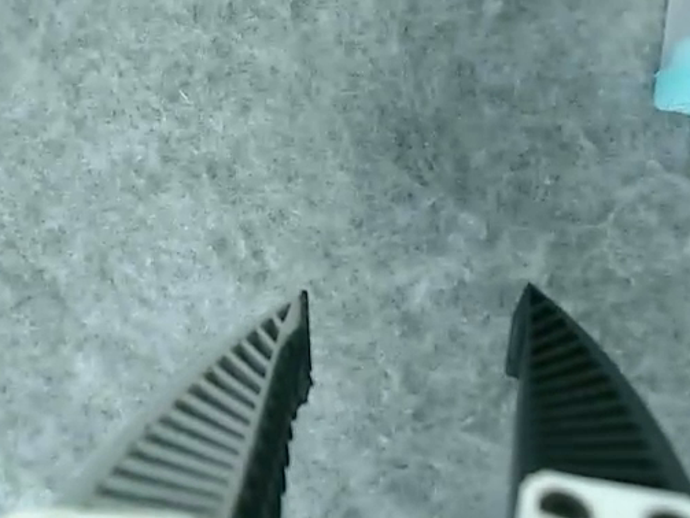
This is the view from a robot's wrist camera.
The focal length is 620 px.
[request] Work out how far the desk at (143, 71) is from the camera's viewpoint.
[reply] 0.180 meters
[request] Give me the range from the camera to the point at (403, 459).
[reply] 0.191 meters
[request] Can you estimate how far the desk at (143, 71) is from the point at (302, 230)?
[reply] 0.064 meters
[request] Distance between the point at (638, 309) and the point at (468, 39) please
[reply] 0.094 meters
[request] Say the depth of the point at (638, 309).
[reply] 0.182 meters
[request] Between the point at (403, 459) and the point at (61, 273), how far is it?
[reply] 0.117 meters
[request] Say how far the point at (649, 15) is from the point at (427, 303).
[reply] 0.104 meters
